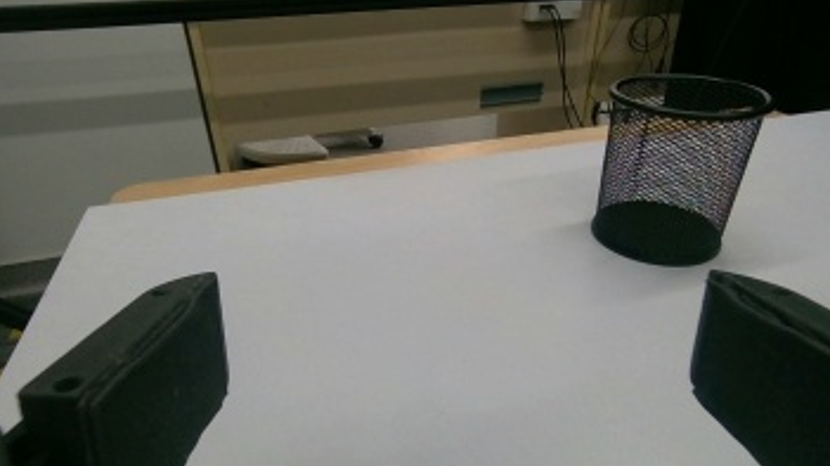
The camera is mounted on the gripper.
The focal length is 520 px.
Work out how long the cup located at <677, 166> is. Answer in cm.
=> 12.7
